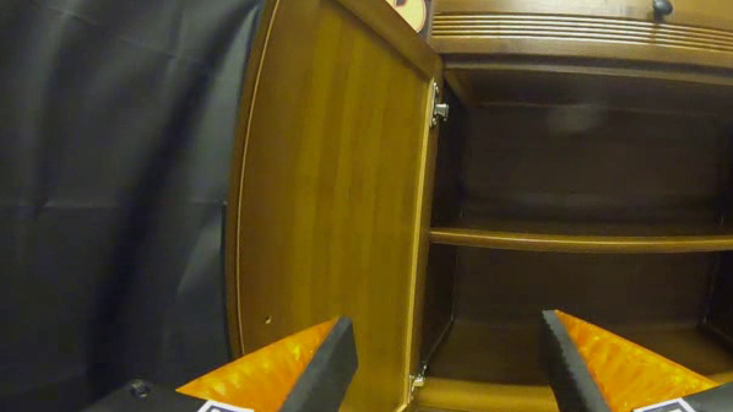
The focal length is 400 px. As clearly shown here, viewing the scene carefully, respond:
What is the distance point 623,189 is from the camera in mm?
647

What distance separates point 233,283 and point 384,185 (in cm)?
19.8

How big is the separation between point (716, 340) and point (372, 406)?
69.6cm

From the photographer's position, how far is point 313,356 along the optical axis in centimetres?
13.0

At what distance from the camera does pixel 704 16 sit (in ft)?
0.967

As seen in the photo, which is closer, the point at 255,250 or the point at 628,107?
the point at 255,250

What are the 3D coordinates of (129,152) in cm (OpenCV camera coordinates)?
(-57.0, -11.1, 80.2)

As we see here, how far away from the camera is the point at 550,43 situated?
0.384 metres

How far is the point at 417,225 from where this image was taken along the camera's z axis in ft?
1.475

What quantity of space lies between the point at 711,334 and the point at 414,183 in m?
0.744

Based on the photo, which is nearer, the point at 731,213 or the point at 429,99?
the point at 429,99

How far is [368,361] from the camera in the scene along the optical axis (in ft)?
1.235

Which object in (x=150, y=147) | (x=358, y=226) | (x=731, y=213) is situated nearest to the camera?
(x=358, y=226)

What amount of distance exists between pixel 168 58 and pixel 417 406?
3.317ft

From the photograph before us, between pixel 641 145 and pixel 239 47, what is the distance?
113.7 cm

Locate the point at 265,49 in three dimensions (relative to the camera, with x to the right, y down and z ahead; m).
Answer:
(-0.060, -0.095, 0.197)

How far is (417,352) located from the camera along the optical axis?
493 mm

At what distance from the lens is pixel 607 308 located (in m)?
0.690

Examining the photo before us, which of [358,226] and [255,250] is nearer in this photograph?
[255,250]

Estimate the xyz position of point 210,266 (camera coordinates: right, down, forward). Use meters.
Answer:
(-0.434, 0.200, 1.016)

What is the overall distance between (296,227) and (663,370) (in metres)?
0.220

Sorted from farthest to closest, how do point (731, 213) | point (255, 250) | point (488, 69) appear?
point (731, 213)
point (488, 69)
point (255, 250)

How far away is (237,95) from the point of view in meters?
1.095
